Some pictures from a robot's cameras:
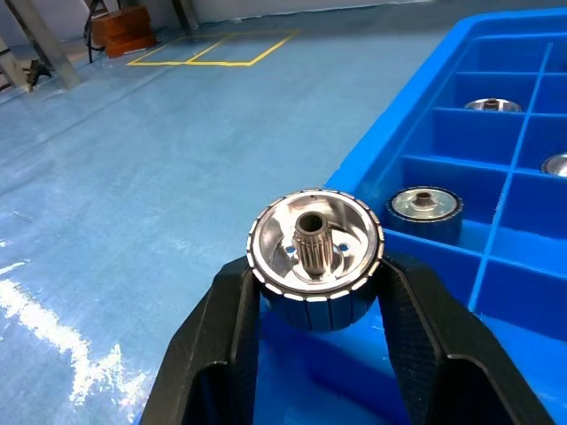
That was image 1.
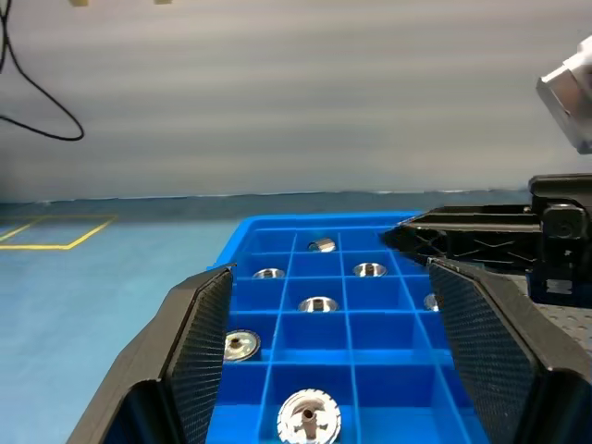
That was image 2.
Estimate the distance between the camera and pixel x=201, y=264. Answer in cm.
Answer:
50.7 cm
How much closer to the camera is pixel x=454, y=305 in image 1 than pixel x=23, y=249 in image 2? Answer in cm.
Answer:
50.3 cm
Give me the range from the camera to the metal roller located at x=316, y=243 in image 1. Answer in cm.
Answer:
8.6 cm
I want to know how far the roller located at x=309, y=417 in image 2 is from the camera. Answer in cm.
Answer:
21.5 cm
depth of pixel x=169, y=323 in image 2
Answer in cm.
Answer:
7.2 cm
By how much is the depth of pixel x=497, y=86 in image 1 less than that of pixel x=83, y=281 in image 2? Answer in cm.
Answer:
23.8 cm
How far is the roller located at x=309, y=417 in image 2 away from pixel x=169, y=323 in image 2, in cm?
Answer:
17.4 cm
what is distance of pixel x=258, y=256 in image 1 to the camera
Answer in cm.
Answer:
9.2 cm
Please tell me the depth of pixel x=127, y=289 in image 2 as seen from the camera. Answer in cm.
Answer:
44.9 cm
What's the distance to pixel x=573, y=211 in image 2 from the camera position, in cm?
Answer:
14.0 cm
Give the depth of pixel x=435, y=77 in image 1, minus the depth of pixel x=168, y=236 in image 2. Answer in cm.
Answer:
-38.1 cm
